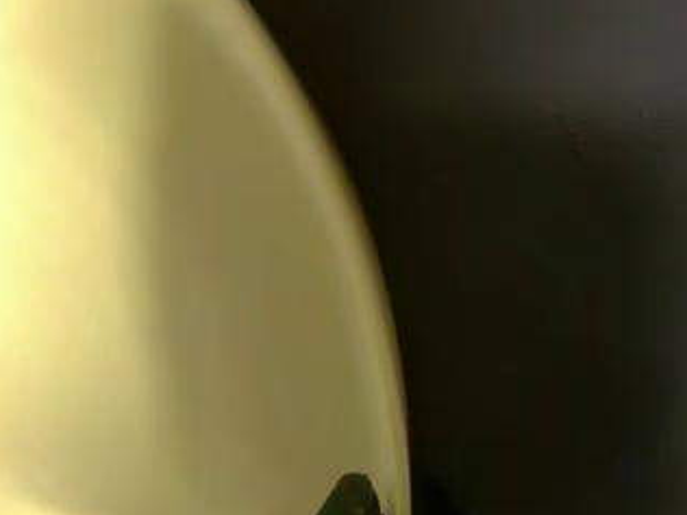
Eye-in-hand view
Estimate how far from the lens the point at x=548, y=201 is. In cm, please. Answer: 8.6 cm
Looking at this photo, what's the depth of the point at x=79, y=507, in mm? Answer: 119 mm
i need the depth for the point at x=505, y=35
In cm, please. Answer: 8.5 cm
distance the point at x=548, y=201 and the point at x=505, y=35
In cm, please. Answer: 2.1 cm
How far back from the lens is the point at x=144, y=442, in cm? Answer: 11.2 cm
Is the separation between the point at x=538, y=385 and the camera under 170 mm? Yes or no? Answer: Yes
